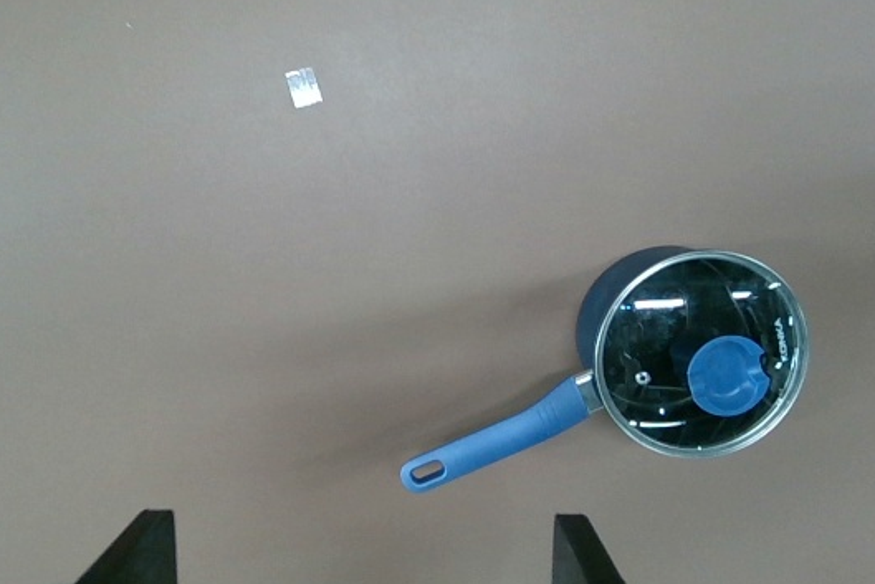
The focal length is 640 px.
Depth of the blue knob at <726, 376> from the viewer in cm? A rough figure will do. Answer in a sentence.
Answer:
The depth is 46 centimetres.
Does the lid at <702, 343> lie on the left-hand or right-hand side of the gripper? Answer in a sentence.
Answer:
For the lid at <702, 343>, it's right.
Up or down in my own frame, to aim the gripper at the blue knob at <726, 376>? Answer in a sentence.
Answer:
It's down.
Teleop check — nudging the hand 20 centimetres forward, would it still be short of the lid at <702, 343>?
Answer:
Yes
